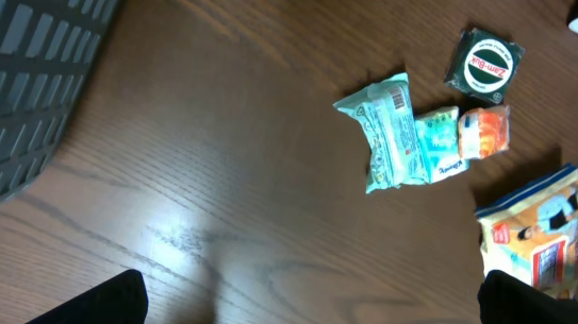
What depth would a depth sensor at the camera report for the point at (59, 86)? Round it. ~11 inches
Estimate depth: the point at (395, 228). Round it. ~16 inches
Quick one: depth of the point at (247, 205)? Round it. ~15 inches
From the camera, how far is the point at (455, 259)? Round it. ~17 inches
is the point at (507, 276) behind the point at (320, 9) depth-wise nope
